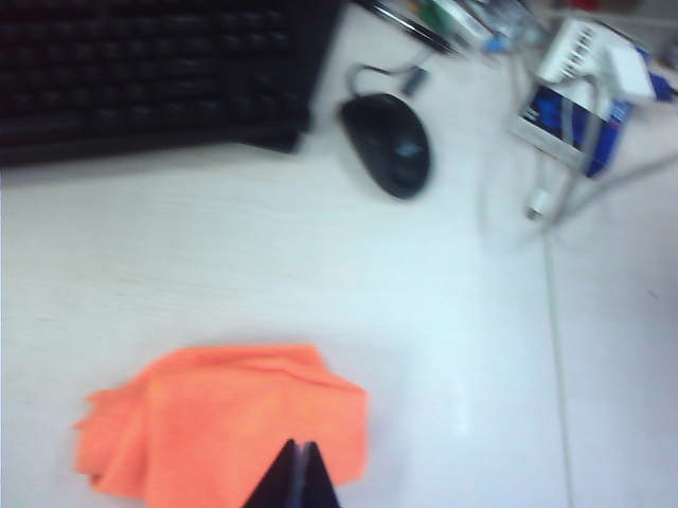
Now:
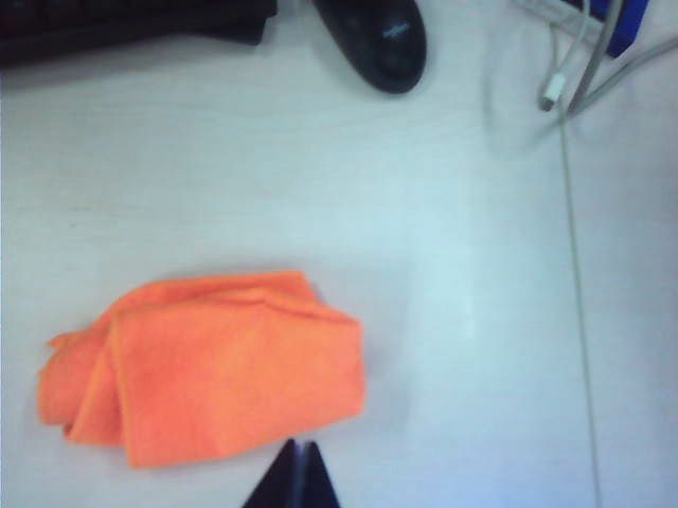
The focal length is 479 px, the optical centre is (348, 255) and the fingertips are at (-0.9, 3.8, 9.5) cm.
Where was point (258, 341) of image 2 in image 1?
[276, 405]
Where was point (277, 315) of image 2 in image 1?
[293, 382]
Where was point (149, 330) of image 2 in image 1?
[180, 390]
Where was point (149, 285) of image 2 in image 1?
[181, 351]
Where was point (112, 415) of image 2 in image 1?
[140, 467]
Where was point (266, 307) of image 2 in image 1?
[284, 375]
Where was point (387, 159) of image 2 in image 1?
[394, 252]
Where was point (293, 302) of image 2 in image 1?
[309, 371]
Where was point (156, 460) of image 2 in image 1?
out of view
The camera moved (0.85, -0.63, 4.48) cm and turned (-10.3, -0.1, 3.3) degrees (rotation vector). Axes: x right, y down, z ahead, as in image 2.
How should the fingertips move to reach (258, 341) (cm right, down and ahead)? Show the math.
Same point in image 1: (276, 405)
Lens distortion: small
Without the rotation = (276, 405) rotated by (10.3, 0.1, -3.3) degrees = (286, 318)
Disparity in x = 286 - 258 = 28 px
Pixels from centre = 286 - 348 = -62 px
Depth = (focal length · move right - pixels from centre · move ahead) / disparity = (479 · 0.85 - (-62) · 4.48) / 28 = (407.15 - (-277.76)) / 28 = 684.91 / 28 = 24.5 cm
Right of the camera = (x - centre x) · depth / focal length = (258 - 348) · 24.5 / 479 = -4.6 cm
Down from the camera = (y - centre y) · depth / focal length = (341 - 255) · 24.5 / 479 = 4.4 cm
Offset = (right, down, depth) - fingertips = (-4.6, 4.4, 24.5) - (-0.9, 3.8, 9.5) = (-3.7, 0.6, 15.0) cm
Would the fingertips close on that exact spot? no
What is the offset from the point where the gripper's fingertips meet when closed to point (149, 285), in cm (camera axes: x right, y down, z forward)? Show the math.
Same point in image 1: (181, 351)
Lens distortion: small
Without the rotation = (181, 351) rotated by (10.3, 0.1, -3.3) degrees = (189, 273)
Disparity in x = 189 - 149 = 40 px
Pixels from centre = 189 - 348 = -159 px
Depth = (focal length · move right - pixels from centre · move ahead) / disparity = (479 · 0.85 - (-159) · 4.48) / 40 = (407.15 - (-712.32)) / 40 = 1119.47 / 40 = 28.0 cm
Right of the camera = (x - centre x) · depth / focal length = (149 - 348) · 28.0 / 479 = -11.6 cm
Down from the camera = (y - centre y) · depth / focal length = (285 - 255) · 28.0 / 479 = 1.8 cm
Offset = (right, down, depth) - fingertips = (-11.6, 1.8, 28.0) - (-0.9, 3.8, 9.5) = (-10.7, -2.0, 18.5) cm
Would the fingertips close on that exact spot? no
